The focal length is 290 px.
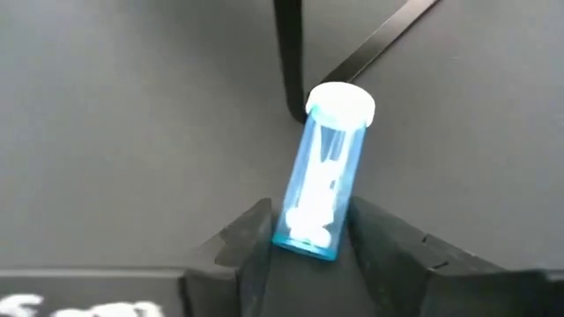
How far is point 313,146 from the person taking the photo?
0.339 feet

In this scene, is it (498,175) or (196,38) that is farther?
(196,38)

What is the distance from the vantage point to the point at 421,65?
0.472 feet

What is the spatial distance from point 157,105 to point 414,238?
0.457ft

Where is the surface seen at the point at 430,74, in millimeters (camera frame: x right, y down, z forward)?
(73, -43, 141)

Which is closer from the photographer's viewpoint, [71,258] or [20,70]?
[71,258]

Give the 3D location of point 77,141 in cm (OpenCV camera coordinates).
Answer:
(-10.9, -1.0, 14.9)

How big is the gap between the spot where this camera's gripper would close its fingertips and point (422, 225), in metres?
0.04

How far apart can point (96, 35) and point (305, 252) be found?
0.632 feet

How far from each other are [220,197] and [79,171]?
76 millimetres

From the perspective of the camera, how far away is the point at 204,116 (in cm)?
14.6

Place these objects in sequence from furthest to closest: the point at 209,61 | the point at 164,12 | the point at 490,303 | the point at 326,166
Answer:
the point at 164,12 → the point at 209,61 → the point at 326,166 → the point at 490,303

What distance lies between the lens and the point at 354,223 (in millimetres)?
98

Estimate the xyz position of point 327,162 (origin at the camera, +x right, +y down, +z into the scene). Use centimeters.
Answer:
(1.6, 0.1, 10.1)

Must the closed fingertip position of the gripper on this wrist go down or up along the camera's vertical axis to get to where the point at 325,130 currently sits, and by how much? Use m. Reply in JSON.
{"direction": "up", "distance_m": 0.029}

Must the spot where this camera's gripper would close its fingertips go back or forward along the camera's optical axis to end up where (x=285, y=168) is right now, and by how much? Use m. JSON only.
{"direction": "forward", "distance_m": 0.019}

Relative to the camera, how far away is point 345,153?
10.2 centimetres

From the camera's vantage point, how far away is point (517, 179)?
11.3cm

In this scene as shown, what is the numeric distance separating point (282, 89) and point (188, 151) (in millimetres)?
57

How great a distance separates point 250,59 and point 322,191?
0.10 metres

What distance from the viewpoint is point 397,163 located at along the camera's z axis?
4.83 inches

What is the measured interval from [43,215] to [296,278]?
0.398ft

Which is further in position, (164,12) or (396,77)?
(164,12)

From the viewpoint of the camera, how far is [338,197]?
0.326ft

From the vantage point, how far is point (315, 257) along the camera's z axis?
0.11 metres

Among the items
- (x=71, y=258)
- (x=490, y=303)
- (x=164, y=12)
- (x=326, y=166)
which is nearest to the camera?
(x=490, y=303)

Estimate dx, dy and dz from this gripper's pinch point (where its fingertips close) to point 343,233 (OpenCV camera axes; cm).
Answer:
(1.3, 1.1, 0.4)
